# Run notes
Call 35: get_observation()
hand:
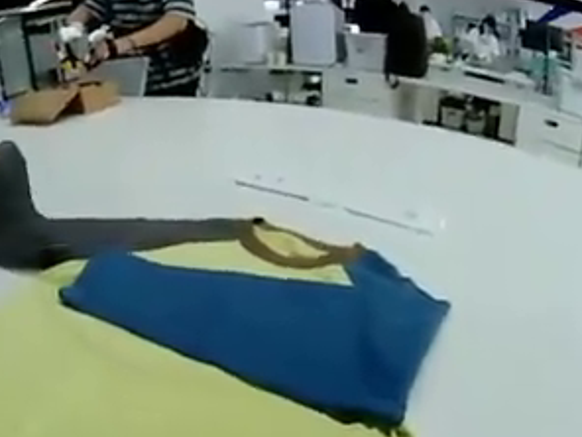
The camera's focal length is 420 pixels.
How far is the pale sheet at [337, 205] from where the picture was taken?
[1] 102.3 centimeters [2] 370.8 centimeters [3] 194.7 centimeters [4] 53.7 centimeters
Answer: 4
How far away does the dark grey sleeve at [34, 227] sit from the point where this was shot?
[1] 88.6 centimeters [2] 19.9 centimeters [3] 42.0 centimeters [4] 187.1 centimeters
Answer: 3
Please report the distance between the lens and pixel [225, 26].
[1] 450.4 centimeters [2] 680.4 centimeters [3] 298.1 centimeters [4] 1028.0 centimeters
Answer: 3
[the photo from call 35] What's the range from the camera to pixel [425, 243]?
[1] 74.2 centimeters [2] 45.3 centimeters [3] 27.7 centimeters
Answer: 2
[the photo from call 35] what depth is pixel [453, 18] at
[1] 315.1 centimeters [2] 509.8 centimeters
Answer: 2
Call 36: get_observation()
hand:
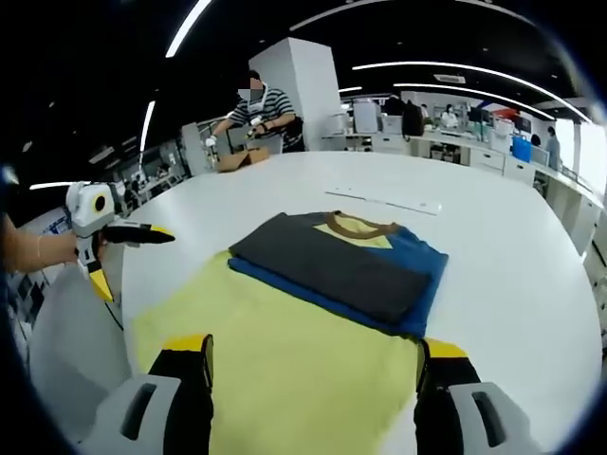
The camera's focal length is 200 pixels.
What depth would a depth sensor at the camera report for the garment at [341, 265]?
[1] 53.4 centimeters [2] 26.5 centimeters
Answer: 2
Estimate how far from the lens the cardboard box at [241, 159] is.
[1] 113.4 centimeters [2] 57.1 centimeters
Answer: 1
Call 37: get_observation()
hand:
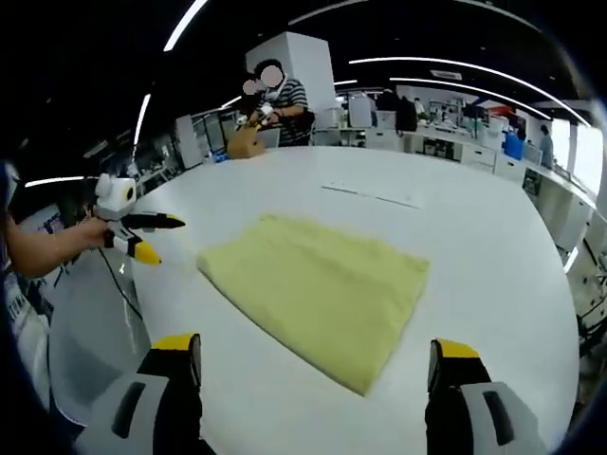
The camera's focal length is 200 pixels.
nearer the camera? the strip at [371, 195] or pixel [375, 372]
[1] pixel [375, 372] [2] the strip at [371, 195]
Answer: 1
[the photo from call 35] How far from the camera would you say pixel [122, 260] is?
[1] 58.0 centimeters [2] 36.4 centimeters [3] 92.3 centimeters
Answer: 2
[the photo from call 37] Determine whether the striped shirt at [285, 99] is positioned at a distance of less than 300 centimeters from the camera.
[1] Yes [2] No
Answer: 1
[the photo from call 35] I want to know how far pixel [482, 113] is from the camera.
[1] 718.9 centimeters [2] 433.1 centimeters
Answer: 2
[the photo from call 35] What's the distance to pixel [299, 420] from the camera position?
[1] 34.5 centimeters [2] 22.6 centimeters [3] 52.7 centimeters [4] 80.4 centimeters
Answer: 2
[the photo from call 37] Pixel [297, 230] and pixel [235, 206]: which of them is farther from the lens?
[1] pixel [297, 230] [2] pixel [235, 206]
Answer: 2
